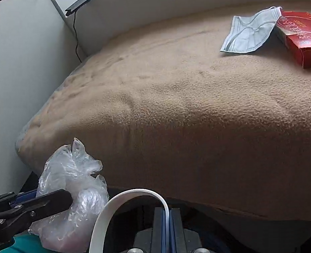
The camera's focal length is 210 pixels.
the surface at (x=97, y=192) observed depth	0.154 m
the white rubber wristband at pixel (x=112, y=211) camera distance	0.128 m
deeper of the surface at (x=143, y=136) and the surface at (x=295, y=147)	The surface at (x=143, y=136)
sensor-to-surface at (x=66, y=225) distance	0.136 m
